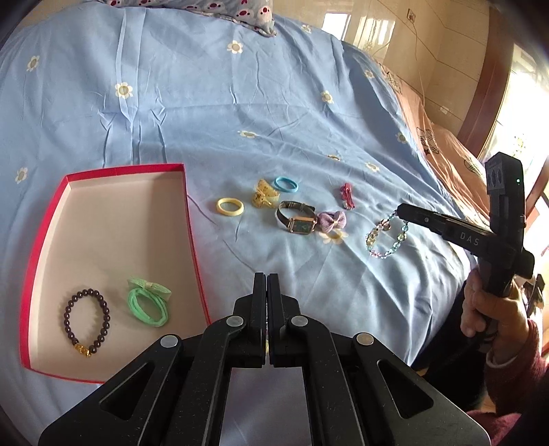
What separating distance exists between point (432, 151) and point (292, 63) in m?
0.884

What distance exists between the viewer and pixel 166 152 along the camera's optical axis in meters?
0.354

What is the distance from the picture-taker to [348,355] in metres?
0.062

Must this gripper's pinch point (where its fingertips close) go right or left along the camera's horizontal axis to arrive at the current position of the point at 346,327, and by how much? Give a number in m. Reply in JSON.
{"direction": "right", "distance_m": 0.086}

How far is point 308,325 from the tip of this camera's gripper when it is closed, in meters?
0.059

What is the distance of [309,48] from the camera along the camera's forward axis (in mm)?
516

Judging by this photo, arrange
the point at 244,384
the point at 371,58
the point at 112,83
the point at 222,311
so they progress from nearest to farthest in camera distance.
the point at 244,384, the point at 222,311, the point at 112,83, the point at 371,58

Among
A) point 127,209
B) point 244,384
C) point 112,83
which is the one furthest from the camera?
point 112,83

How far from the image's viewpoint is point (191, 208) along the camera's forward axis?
0.287 meters

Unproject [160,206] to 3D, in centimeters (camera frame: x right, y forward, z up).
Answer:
(-14.4, 26.7, 2.7)

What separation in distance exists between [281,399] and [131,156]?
46.2 centimetres

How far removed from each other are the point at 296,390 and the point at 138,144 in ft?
1.615

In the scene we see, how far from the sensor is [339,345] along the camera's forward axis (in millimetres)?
67

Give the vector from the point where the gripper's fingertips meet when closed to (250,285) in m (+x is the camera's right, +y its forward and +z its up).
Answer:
(-0.014, 0.088, -0.029)

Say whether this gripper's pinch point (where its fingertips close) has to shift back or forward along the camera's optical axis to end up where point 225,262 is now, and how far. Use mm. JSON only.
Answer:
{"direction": "forward", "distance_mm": 103}

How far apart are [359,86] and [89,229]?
2.988 ft

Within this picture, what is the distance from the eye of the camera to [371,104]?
0.628 meters

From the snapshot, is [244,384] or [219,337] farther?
[244,384]

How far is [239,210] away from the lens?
0.293 m

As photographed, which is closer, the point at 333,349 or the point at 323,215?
the point at 333,349

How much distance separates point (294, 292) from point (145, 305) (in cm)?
15.5

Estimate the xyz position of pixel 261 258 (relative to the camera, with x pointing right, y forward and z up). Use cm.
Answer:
(-0.4, 24.6, -3.8)

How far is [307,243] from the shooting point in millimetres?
279

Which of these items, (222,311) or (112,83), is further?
(112,83)

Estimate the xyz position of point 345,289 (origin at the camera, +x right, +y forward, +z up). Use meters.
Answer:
(0.094, 0.226, -0.075)

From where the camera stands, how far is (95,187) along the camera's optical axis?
0.253 metres

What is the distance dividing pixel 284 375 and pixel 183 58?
643mm
